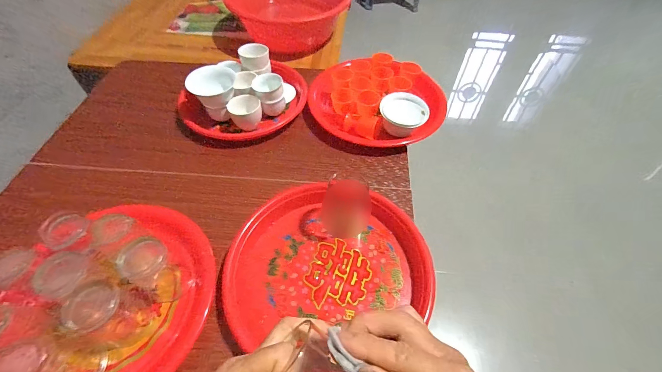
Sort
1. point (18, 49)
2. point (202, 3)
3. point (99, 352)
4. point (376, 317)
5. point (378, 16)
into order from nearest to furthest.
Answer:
point (376, 317)
point (99, 352)
point (18, 49)
point (202, 3)
point (378, 16)

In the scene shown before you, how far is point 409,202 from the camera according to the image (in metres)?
0.473

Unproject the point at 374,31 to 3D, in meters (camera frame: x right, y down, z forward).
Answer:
(0.318, -1.125, 2.218)

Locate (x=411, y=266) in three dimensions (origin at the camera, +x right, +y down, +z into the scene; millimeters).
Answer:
(107, 107, 403)

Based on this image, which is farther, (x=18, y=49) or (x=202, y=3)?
(x=202, y=3)

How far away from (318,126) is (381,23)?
1980 mm

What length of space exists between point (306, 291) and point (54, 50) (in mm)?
840

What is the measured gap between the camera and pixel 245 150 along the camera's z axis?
56.7 cm

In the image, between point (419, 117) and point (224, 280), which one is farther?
point (419, 117)

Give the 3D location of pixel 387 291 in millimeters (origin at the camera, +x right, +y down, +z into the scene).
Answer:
(72, 136, 388)

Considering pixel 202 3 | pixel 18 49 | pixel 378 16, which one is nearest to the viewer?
pixel 18 49

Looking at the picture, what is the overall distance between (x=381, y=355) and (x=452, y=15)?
2.646m

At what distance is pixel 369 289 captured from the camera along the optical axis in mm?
391

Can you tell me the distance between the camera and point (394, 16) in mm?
2174

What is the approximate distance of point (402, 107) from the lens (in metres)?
0.523

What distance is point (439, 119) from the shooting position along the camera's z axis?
22.08 inches

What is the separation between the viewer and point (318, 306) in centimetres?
37.5

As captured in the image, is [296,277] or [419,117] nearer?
[296,277]

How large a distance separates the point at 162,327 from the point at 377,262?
276 millimetres

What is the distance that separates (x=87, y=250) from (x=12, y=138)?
0.536 meters

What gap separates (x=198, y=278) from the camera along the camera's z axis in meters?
0.392

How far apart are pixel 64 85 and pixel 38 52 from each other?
9.1cm

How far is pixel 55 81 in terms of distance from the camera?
28.86 inches
